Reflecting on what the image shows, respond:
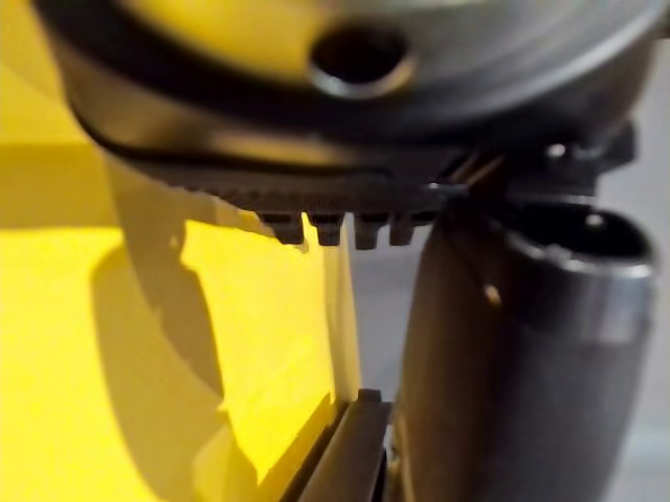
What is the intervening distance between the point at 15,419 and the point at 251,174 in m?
0.08

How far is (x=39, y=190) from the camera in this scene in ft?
0.24

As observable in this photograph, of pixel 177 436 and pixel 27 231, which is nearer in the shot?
pixel 27 231

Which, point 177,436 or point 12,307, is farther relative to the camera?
point 177,436

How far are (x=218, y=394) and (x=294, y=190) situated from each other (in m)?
0.09

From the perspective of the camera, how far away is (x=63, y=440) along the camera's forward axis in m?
0.08

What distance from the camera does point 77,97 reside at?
46 mm

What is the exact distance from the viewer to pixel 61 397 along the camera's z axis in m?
0.08

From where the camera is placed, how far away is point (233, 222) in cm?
13.0

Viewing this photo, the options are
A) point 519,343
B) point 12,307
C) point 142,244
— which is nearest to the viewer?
point 519,343

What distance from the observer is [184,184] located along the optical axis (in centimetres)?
6.1

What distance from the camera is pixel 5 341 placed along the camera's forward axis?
6.7 cm

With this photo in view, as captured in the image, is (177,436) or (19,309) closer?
(19,309)

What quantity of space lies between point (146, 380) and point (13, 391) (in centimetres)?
2.9

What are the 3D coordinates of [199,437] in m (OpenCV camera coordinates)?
(-0.052, 0.059, 0.109)

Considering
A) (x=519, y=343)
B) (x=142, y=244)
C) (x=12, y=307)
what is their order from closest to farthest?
(x=519, y=343) < (x=12, y=307) < (x=142, y=244)

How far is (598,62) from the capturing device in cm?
4.1

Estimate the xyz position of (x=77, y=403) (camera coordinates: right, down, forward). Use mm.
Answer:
(-69, 35, 79)

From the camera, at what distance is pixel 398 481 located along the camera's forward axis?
0.281ft

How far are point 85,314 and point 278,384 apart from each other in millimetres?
93

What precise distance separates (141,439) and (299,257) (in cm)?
11.0

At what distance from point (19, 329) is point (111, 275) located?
2.2cm

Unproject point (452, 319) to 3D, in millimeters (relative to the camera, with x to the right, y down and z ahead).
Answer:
(19, 10, 58)
